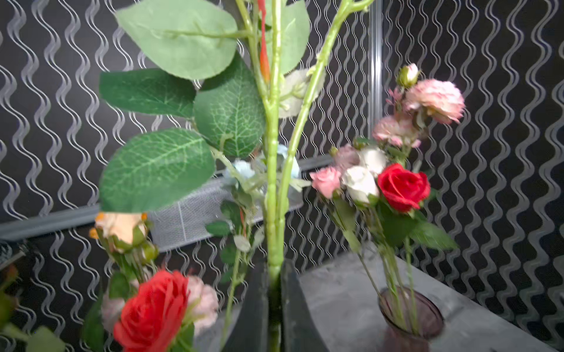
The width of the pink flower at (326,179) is 50 millimeters.
